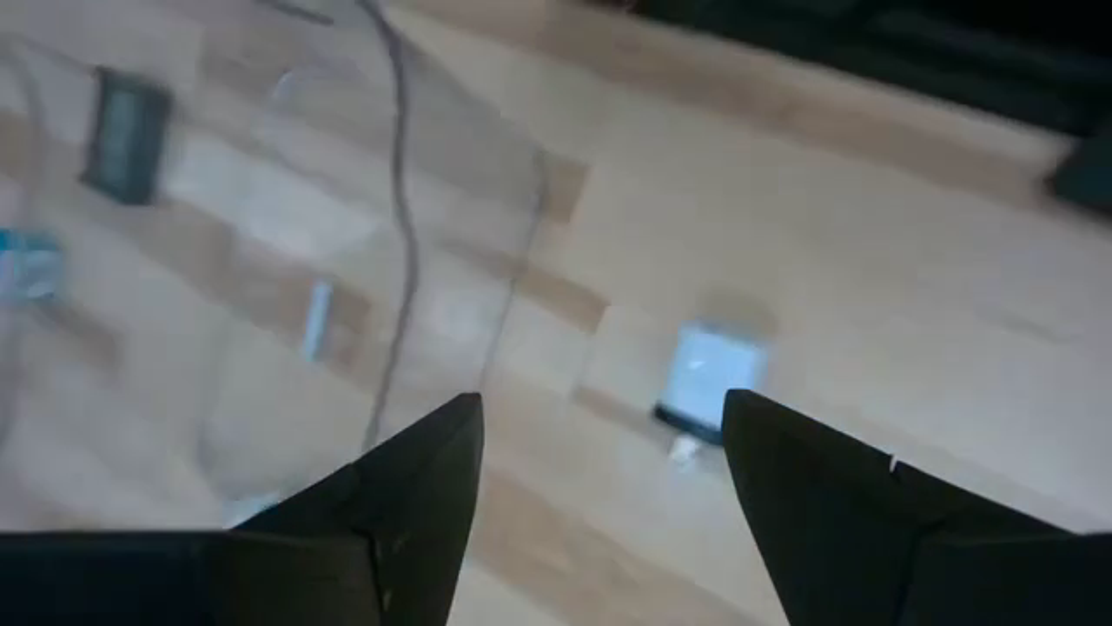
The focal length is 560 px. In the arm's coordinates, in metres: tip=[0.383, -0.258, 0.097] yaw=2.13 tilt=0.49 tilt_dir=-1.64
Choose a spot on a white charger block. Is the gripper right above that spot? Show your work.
White charger block: pixel (720, 362)
Where the gripper would land: (688, 361)
Gap right in the image ≈ 0.010 m
Gap up in the image ≈ 0.001 m
Image right, in the arm's axes = (cos(yaw), sin(yaw)) = (cos(2.13), sin(2.13)) = (-0.531, 0.848)
Image up, in the arm's axes = (-sin(yaw), cos(yaw)) = (-0.848, -0.531)
Move = gap right * image right + gap up * image up = 0.010 * (-0.531, 0.848) + 0.001 * (-0.848, -0.531) = (-0.006, 0.008) m
Target = tip + move = (0.383, -0.258) + (-0.006, 0.008) = (0.377, -0.250) m
Length of the move = sqrt((-0.006)^2 + 0.008^2) = 0.010 m
Lined up (within 0.02 m)? 0.010 < 0.02, so yes
